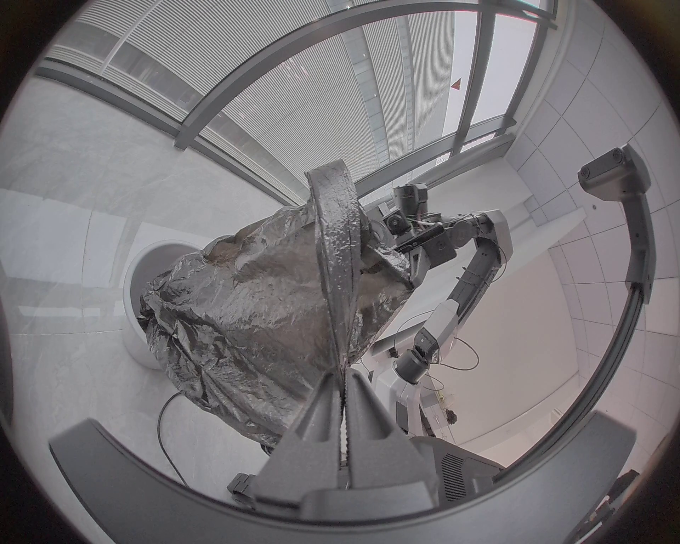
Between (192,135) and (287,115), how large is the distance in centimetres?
53.6

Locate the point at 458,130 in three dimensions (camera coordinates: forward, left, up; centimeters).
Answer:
(139.9, -124.0, 149.7)

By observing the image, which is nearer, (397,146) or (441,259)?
(441,259)

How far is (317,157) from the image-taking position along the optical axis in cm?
125.5

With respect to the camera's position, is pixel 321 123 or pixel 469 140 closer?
pixel 321 123

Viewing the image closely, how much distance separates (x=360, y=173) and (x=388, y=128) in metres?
0.527

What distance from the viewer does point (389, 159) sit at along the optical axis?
63.52 inches

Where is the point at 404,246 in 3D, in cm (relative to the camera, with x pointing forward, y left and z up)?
(23.3, -8.5, 3.5)

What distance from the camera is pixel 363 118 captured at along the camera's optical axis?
1045 millimetres

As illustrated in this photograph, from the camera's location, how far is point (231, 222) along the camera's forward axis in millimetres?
789

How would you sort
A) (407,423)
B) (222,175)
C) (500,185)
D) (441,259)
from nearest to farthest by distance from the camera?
(441,259), (407,423), (222,175), (500,185)

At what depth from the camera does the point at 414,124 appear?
1224mm

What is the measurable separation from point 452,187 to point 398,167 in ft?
2.659

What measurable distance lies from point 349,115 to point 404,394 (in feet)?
4.864

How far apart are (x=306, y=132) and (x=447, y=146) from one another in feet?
5.098

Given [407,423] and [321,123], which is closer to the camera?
[407,423]

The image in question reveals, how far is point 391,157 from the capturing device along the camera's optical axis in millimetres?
1585

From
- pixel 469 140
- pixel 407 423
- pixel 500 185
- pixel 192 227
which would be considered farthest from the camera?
pixel 500 185

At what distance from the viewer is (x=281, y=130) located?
92.4 centimetres

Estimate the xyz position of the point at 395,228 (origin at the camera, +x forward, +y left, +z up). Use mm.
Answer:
(248, -78, 62)

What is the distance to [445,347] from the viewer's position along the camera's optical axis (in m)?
0.410

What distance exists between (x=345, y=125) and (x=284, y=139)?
43.8 cm

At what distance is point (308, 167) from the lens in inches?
51.27
